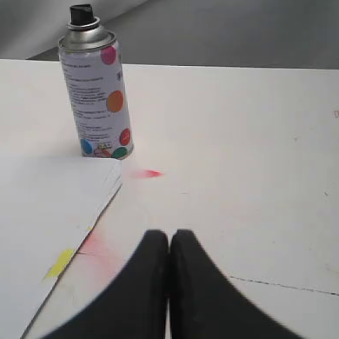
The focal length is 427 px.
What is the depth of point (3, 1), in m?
0.984
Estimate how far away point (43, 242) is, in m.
0.377
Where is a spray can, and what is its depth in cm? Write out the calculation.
Pixel: (96, 94)
Edge pixels: (81, 5), (106, 157)
Size in the image = √((106 − 81)² + (157 − 5)²) = 154 px
Physical size ≈ 15.8 cm
Depth = focal length × physical size ÷ size in the image = 427 × 15.8 ÷ 154 = 43.8 cm
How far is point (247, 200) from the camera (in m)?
0.407
